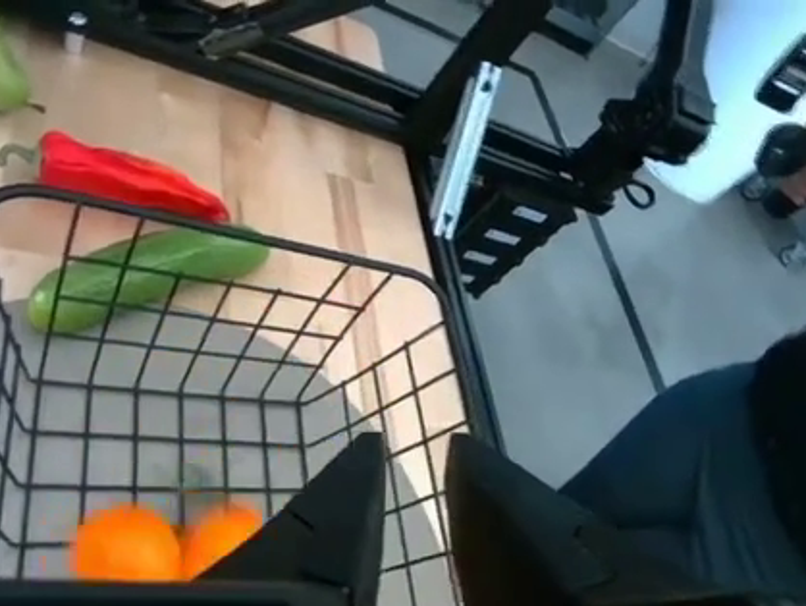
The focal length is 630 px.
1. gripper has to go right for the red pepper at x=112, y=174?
No.
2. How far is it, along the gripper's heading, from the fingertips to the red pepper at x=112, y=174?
31.6 cm.
